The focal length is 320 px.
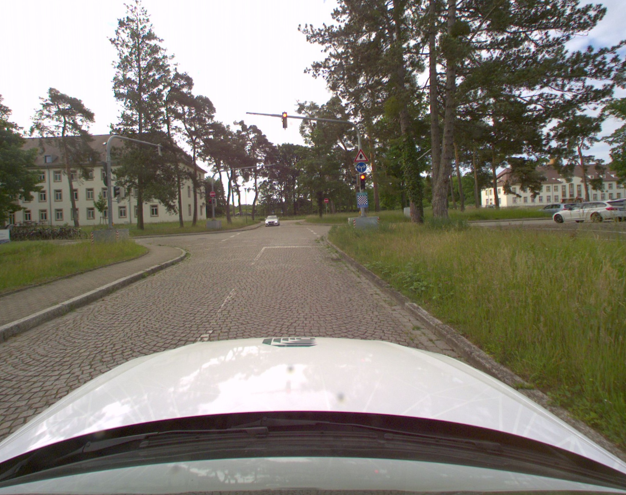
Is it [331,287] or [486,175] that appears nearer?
[331,287]

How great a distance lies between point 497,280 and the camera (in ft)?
14.3

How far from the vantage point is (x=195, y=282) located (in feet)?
24.3

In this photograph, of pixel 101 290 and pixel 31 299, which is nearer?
pixel 31 299

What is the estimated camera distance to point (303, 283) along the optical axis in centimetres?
710

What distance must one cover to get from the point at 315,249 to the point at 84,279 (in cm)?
851

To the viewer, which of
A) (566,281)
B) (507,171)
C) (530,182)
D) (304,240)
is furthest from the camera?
(507,171)

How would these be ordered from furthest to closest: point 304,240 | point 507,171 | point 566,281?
point 507,171, point 304,240, point 566,281

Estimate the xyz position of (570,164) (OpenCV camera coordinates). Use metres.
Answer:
(59.85, -19.46, 79.84)

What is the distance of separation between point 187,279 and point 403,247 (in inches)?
211

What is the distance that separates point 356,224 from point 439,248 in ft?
37.0

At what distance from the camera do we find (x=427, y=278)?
5885mm

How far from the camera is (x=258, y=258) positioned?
36.0 ft

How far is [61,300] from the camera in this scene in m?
6.00

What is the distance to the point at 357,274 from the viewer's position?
849 centimetres

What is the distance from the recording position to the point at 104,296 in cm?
690

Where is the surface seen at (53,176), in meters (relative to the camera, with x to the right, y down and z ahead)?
(-47.54, -12.62, 54.05)

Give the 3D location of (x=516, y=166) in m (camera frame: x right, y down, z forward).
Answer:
(24.13, -9.64, 40.15)

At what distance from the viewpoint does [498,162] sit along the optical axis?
131ft

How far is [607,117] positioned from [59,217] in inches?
2815

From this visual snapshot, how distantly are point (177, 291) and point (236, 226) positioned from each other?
33014 millimetres

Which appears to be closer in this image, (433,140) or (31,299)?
(31,299)

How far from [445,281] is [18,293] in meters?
8.36
